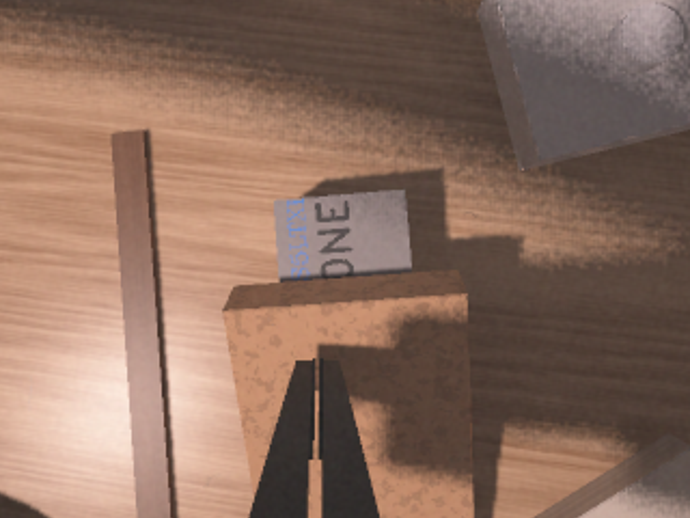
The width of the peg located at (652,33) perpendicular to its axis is 1.8 cm.
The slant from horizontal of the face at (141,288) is 0 degrees.
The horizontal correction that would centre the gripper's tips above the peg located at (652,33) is 13.7 cm.
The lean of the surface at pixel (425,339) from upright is 69 degrees.
